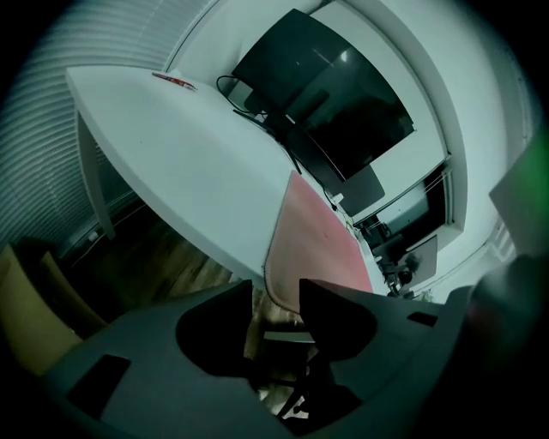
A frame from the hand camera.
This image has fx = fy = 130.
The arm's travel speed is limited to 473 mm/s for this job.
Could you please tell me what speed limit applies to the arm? 473 mm/s
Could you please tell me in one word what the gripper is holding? Nothing
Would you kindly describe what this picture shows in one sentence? A wide-angle view from a gripper shows a white desk with a dark monitor, a pinkish mat and a slim red item, with window blinds behind it.
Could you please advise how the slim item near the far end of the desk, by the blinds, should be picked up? Grip it gently around its middle, with the jaws closing across its narrow width.
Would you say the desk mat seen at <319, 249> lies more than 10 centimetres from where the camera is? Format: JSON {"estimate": true}
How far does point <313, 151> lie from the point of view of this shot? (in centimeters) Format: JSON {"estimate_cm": 54.8}
